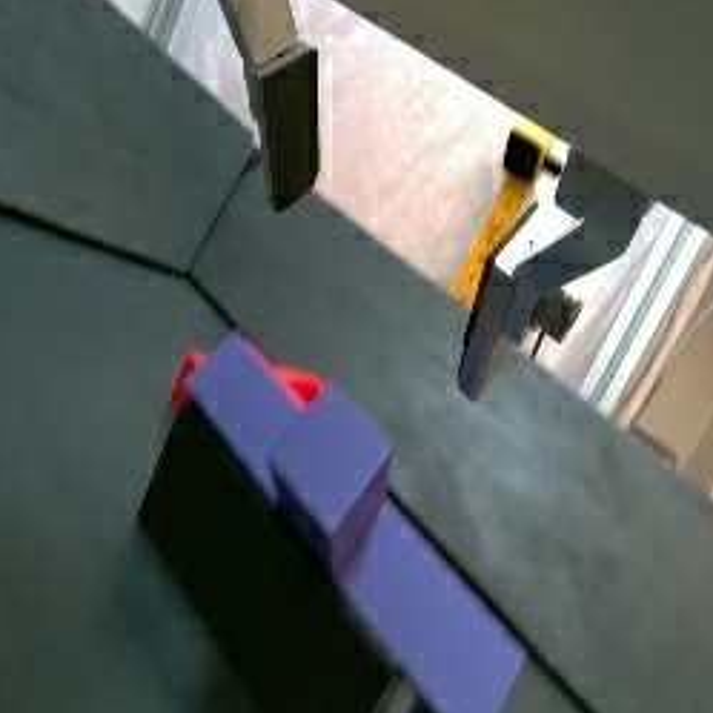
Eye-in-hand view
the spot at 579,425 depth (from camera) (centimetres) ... 43.6
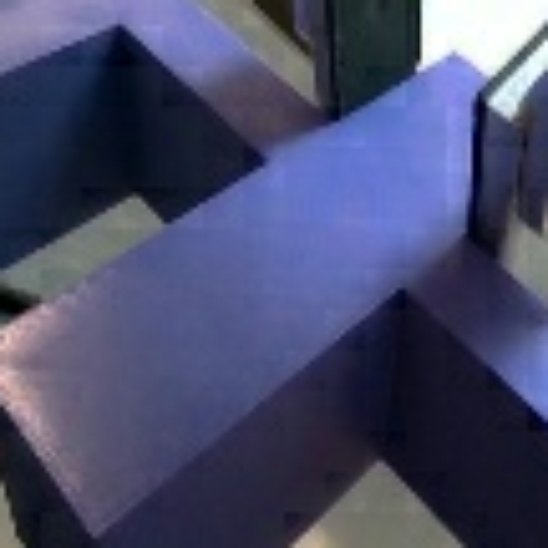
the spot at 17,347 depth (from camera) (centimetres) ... 10.6
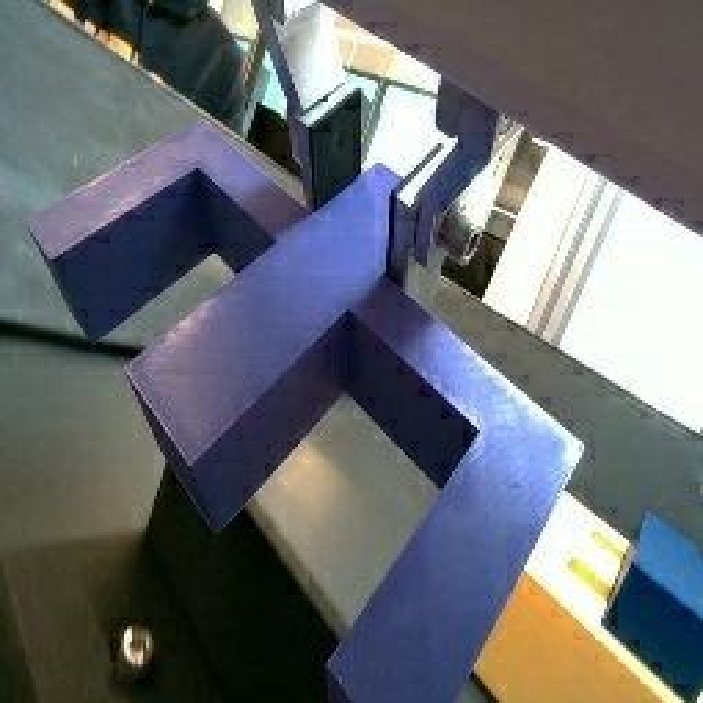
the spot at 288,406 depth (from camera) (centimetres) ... 11.3
